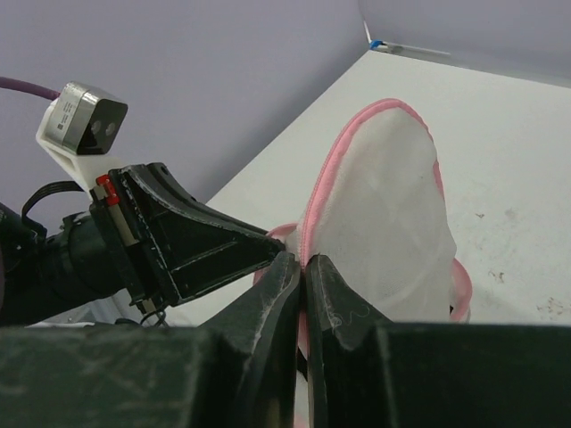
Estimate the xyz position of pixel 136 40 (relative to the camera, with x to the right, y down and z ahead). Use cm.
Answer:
(-24.0, -28.0, 63.5)

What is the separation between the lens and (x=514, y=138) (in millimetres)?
572

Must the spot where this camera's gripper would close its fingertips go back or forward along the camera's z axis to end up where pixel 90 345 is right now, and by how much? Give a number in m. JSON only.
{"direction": "back", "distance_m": 0.115}

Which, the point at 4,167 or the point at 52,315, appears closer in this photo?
the point at 52,315

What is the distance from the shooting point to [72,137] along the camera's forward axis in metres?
0.252

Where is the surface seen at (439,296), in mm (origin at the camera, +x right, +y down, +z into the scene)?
(87, 47, 213)

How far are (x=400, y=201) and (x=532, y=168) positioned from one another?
1.500 ft

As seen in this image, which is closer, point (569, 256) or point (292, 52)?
point (569, 256)

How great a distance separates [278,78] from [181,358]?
33.30 inches

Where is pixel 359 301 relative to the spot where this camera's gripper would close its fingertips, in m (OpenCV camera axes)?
(0.011, 0.003, -0.056)

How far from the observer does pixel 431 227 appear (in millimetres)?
205

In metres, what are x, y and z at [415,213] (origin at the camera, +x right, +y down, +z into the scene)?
(0.067, 0.000, 0.195)

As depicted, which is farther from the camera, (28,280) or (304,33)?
(304,33)

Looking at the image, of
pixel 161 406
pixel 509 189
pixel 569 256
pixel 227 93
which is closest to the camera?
pixel 161 406

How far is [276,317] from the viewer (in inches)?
3.33

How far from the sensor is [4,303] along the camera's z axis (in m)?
0.275

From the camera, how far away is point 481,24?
0.668m

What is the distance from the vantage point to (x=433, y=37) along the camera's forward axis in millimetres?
775

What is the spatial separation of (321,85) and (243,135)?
229 millimetres

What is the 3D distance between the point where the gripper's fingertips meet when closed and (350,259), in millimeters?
25

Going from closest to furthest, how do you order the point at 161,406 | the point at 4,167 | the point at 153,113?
the point at 161,406 < the point at 4,167 < the point at 153,113

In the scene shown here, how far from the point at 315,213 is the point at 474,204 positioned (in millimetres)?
470

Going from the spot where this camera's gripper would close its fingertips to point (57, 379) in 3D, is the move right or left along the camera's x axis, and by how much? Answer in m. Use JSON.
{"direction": "left", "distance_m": 0.025}

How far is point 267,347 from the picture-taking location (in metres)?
0.067

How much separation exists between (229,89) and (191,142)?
0.128m

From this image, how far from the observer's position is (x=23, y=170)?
62.2 cm

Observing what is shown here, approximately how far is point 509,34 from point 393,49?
0.276 metres
